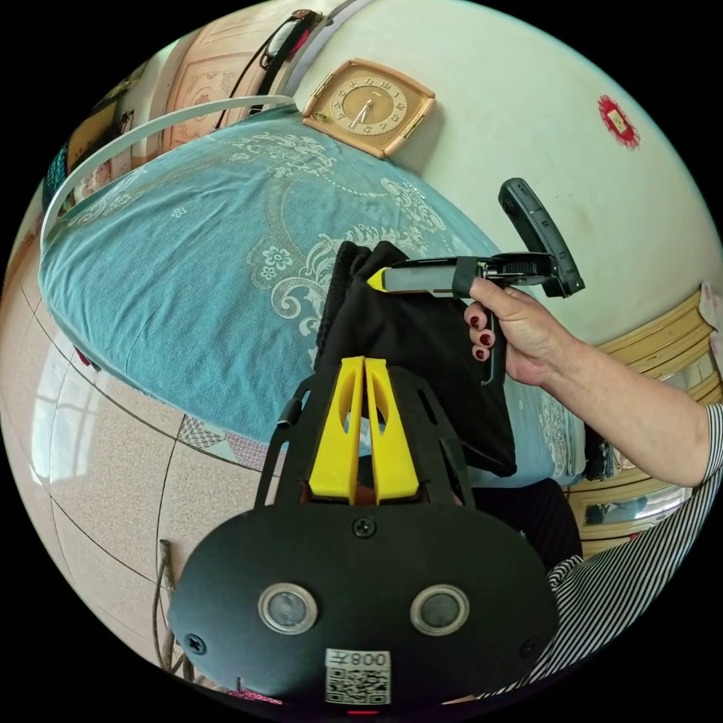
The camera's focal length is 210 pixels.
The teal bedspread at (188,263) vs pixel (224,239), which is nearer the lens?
The teal bedspread at (188,263).
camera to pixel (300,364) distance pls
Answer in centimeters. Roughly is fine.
22 cm.
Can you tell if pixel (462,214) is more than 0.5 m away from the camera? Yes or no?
Yes.
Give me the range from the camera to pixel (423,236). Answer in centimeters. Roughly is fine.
47 cm.
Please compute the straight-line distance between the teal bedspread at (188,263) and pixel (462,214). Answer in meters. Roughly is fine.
1.02 m.
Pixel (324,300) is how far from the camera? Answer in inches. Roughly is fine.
10 in.
